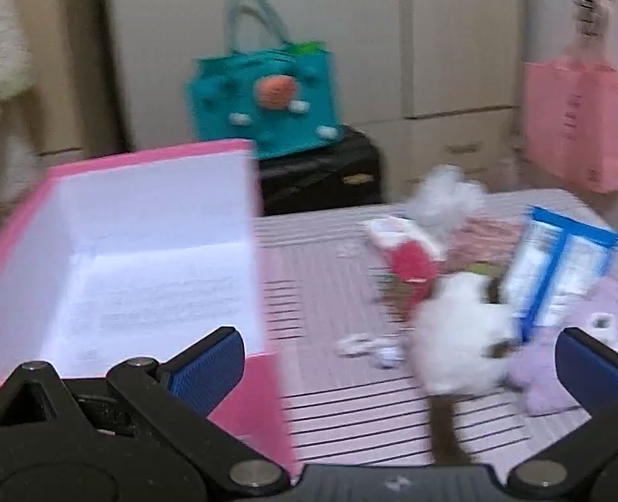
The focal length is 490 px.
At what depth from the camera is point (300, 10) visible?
103.8 cm

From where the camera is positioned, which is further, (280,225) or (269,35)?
(269,35)

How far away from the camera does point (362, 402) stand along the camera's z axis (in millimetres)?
321

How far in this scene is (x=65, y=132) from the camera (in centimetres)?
116.4

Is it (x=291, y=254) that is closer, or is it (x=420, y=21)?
(x=291, y=254)

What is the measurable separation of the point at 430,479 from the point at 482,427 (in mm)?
260

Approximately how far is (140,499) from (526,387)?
294mm

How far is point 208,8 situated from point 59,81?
447 millimetres

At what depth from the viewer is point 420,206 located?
480 millimetres

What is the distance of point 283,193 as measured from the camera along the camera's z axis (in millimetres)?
1017

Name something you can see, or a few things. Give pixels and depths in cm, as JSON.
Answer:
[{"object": "printed sheet", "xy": [155, 299], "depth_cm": 43.2}]

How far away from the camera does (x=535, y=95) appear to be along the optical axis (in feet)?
3.424

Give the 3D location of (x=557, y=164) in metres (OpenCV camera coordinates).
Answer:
(0.578, -0.201, 1.026)

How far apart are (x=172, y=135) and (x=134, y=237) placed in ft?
2.325

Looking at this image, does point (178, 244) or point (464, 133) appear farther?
point (464, 133)

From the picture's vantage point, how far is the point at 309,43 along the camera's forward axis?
105.0cm

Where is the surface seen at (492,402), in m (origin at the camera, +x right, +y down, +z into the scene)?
(0.120, 0.105, 0.303)

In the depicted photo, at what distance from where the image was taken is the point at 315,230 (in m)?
0.516
